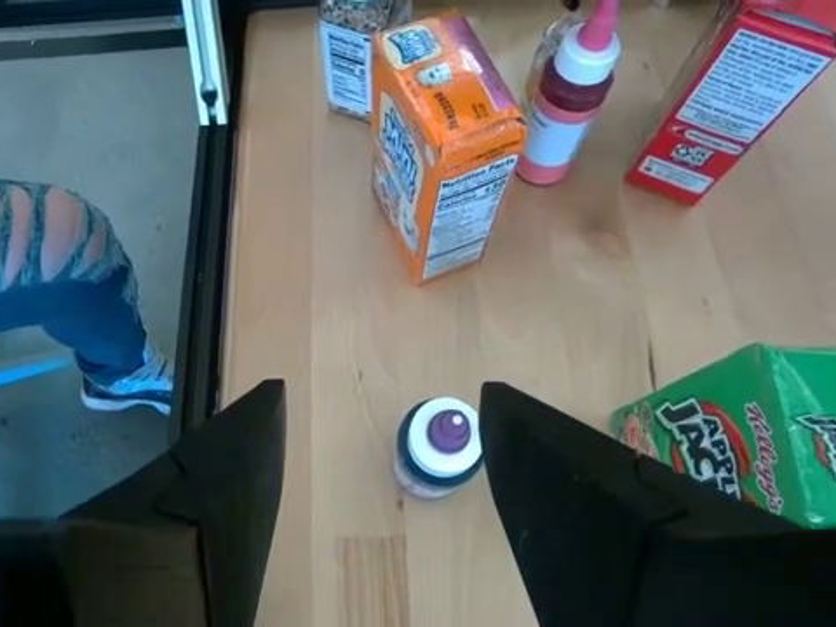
[request] Along the approach axis only, how far from the fingertips to the violet bottle seen at x=443, y=443, in centimeters? Answer in JSON.
[reply] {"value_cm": 7.4}
[request] wrist camera: gripper needs up or down to point at the violet bottle seen at x=443, y=443? Answer in JSON.
[reply] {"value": "down"}
[request] Operator check: the violet bottle seen at x=443, y=443 left or right of TCP? Answer in JSON.
[reply] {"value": "right"}
